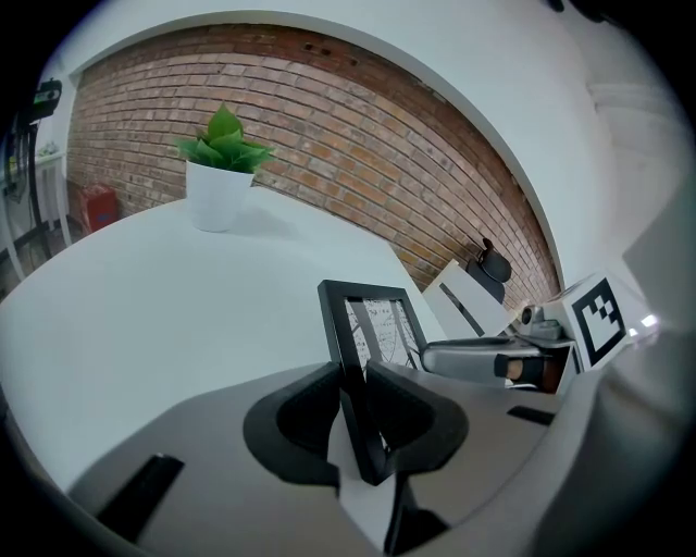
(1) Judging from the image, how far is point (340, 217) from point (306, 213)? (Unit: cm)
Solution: distance from point (340, 217) to point (306, 213) is roughly 21cm
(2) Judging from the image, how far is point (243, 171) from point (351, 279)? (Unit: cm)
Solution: distance from point (243, 171) to point (351, 279) is roughly 26cm
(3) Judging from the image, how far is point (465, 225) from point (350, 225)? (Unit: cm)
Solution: distance from point (465, 225) to point (350, 225) is roughly 62cm
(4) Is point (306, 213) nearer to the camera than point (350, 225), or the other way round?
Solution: Between point (350, 225) and point (306, 213), the one that comes first in depth is point (306, 213).
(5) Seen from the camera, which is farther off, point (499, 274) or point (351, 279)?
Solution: Given point (499, 274) and point (351, 279), the farther one from the lens is point (499, 274).
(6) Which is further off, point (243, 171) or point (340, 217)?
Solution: Of point (243, 171) and point (340, 217), the one farther from the camera is point (340, 217).
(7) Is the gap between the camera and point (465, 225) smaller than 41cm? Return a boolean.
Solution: False
